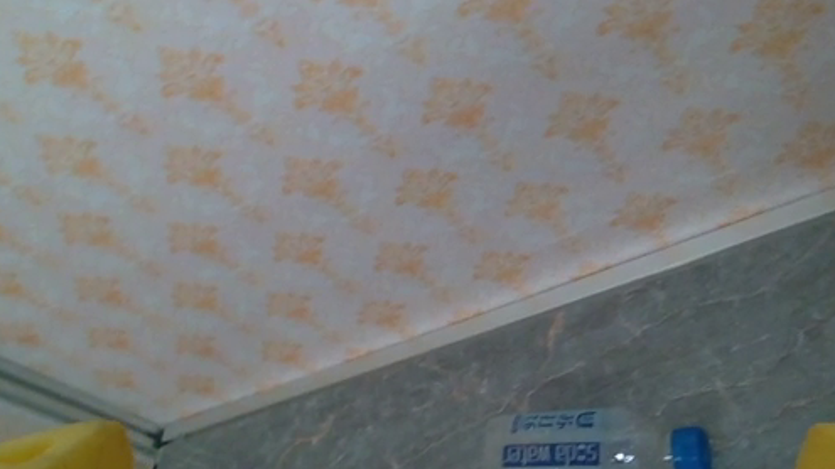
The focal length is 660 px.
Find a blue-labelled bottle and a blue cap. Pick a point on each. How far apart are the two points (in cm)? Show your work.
Blue-labelled bottle: at (560, 456), depth ≈ 46.2 cm
Blue cap: at (690, 447), depth ≈ 43.2 cm
Difference in the image plane ≈ 8.3 cm
Depth difference = 46.2 - 43.2 = 3.0 cm
Straight-line distance = √(difference in the image plane² + depth difference²) = √(8.3² + 3.0²) = 8.8 cm
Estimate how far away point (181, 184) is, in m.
0.545
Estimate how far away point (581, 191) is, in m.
0.554
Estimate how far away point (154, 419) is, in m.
0.863
